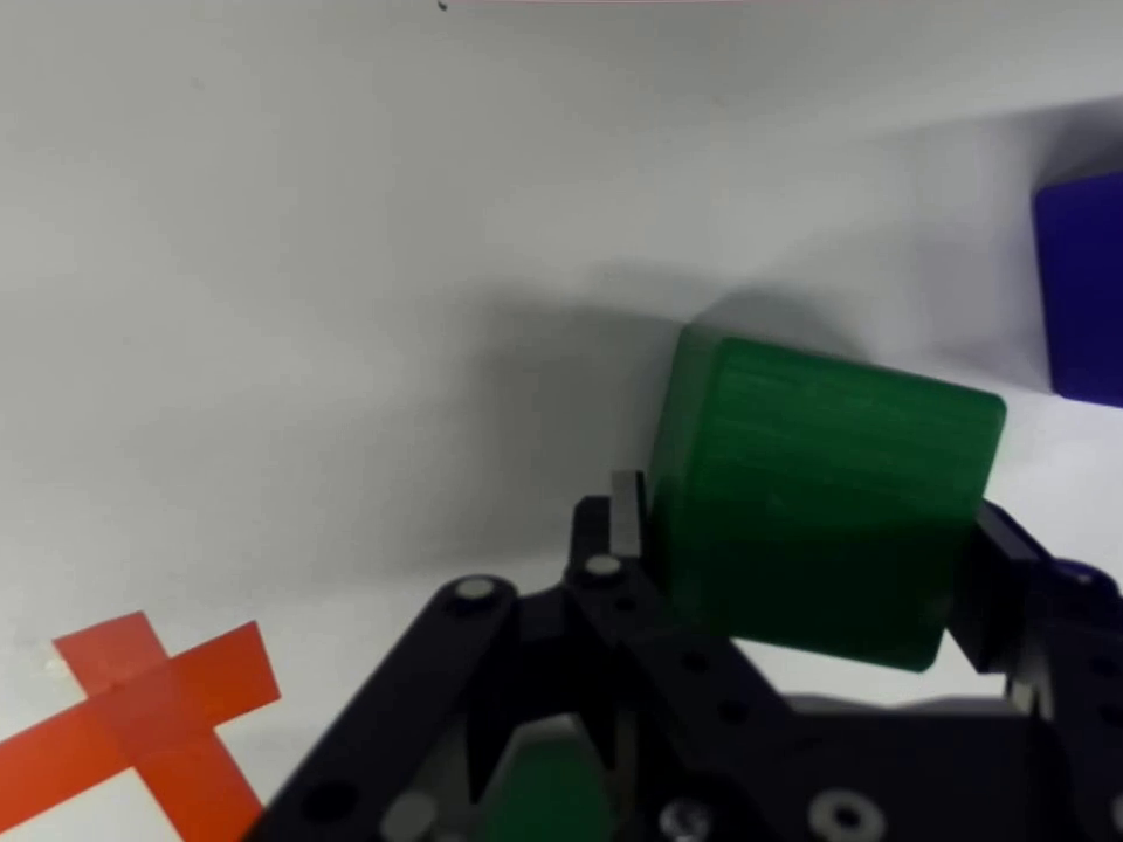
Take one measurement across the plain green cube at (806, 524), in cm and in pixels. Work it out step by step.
Actual span ≈ 5.2 cm
Edges: (778, 645), (845, 360)
Span in pixels = √((845 - 778)² + (645 - 360)²) = 293 px
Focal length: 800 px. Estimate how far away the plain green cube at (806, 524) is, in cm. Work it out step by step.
Distance from the camera = focal length × actual span / span in pixels = 800 × 5.2 / 293 = 14.2 cm
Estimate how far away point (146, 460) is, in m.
0.163
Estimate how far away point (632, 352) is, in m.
0.176
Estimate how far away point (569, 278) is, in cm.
17.1
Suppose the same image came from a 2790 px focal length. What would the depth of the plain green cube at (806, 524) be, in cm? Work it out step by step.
Distance from the camera = focal length × actual span / span in pixels = 2790 × 5.2 / 293 = 49.5 cm
